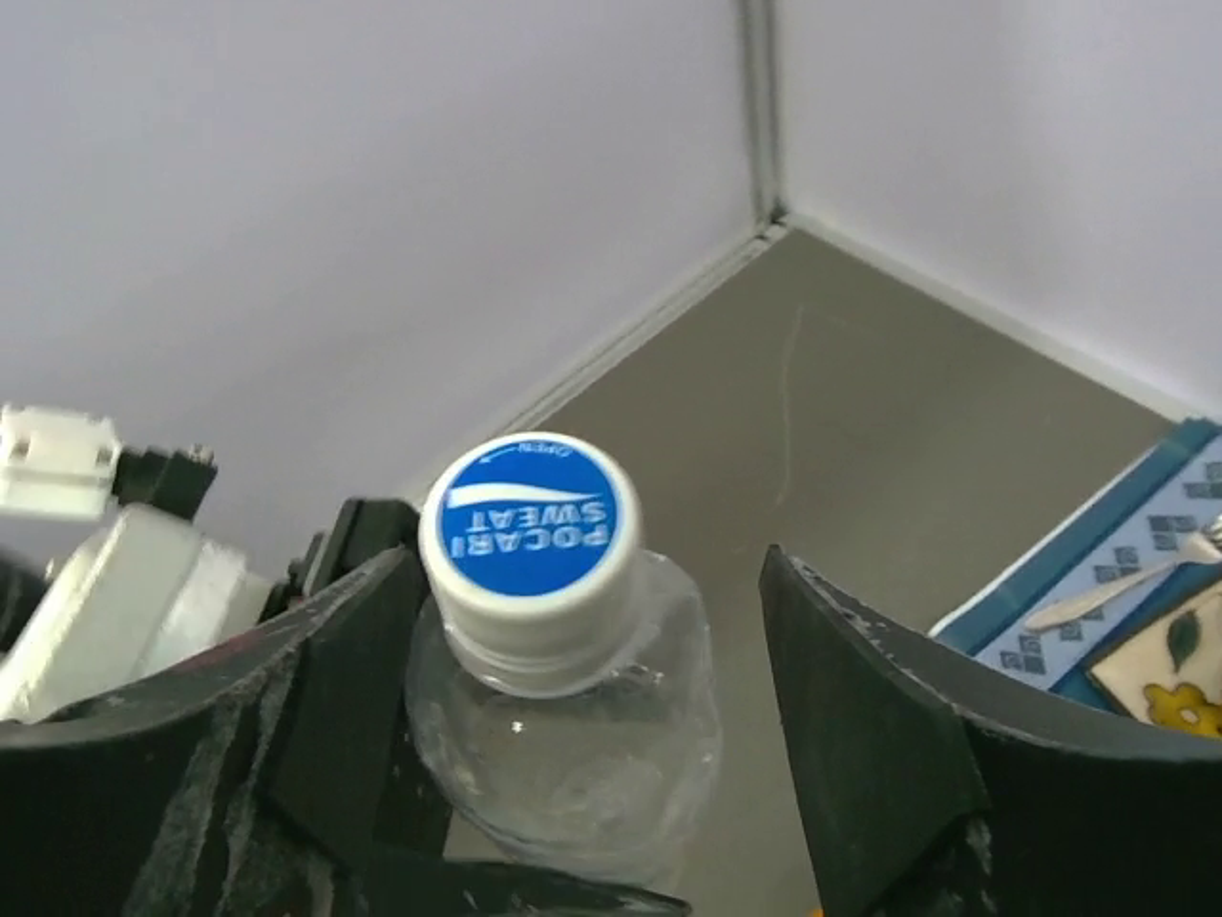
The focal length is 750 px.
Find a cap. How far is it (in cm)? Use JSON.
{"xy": [531, 520], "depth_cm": 10.4}
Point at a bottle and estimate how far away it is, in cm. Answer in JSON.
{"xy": [566, 725], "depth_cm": 12.2}
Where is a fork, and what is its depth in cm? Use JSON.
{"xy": [1203, 545], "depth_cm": 54.2}
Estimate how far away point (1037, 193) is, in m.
0.622
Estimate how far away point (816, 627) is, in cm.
11.9
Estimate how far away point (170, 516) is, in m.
0.137
